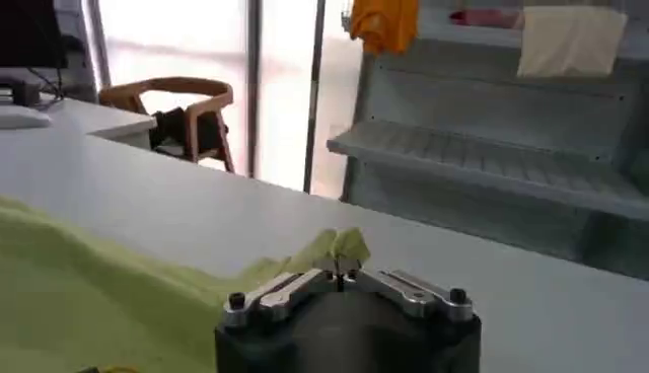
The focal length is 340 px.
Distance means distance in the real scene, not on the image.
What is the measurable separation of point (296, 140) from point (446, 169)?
1.01 metres

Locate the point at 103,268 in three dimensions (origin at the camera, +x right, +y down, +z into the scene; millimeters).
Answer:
(-209, 70, 310)

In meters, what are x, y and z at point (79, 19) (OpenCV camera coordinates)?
(-1.602, -1.113, 2.138)

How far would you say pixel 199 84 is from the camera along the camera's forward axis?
1.86 meters

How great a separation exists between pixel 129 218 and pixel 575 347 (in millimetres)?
517

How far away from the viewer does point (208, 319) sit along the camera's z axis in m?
0.27

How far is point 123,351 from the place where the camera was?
260 millimetres

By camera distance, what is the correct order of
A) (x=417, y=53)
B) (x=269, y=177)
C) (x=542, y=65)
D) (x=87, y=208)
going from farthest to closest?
(x=269, y=177), (x=417, y=53), (x=542, y=65), (x=87, y=208)

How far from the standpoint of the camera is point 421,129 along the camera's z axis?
1288 millimetres

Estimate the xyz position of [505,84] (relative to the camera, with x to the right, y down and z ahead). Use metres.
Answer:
(0.615, -0.376, 1.159)

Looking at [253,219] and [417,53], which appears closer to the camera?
[253,219]

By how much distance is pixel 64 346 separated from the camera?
260 mm

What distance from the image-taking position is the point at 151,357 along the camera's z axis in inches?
10.13

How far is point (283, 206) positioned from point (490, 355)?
0.32 meters

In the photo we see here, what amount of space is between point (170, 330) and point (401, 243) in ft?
0.93

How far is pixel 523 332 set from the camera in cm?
31.6

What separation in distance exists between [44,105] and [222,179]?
705mm

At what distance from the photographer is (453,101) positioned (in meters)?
1.24

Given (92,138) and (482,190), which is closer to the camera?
(92,138)

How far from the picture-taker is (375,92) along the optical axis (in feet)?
4.41

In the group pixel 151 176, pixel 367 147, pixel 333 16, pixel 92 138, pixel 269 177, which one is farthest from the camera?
pixel 269 177

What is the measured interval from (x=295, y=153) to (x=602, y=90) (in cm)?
131.6

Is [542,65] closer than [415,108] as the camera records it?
Yes
